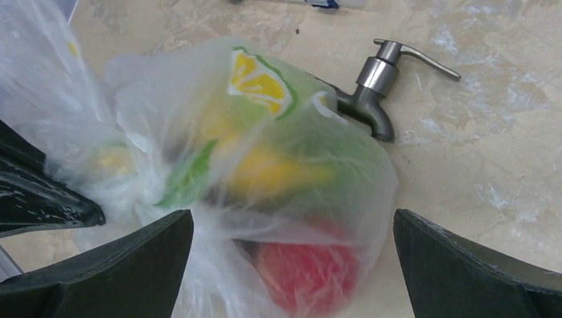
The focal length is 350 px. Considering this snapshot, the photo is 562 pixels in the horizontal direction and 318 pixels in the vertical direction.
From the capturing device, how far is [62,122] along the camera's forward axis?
0.164 metres

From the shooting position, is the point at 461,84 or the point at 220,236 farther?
the point at 461,84

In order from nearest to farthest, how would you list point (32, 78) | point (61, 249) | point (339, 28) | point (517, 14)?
point (32, 78)
point (517, 14)
point (339, 28)
point (61, 249)

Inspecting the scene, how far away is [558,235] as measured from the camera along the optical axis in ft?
0.753

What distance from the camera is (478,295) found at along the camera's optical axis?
7.7 centimetres

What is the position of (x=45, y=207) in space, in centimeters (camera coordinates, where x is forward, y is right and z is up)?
(15.9, -10.6, -2.2)

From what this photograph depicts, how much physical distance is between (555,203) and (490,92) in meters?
0.093

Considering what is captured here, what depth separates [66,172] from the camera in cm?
16.1

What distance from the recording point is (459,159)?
26.5cm

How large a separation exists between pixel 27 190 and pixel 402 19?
0.295 m

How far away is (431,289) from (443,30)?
25.0 cm

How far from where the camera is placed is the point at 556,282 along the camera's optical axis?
0.063 metres

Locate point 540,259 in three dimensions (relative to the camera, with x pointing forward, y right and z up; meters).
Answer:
(0.233, 0.182, -0.070)

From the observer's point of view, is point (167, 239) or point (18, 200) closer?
point (167, 239)

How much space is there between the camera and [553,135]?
238mm

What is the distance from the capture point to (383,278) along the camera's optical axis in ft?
0.918

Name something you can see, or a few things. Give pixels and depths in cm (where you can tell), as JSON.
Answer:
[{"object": "bag", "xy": [270, 162]}, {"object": "red fruit", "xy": [306, 278]}, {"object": "metal pump spout", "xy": [378, 94], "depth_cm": 28.5}]

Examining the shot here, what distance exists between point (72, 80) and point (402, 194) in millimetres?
238
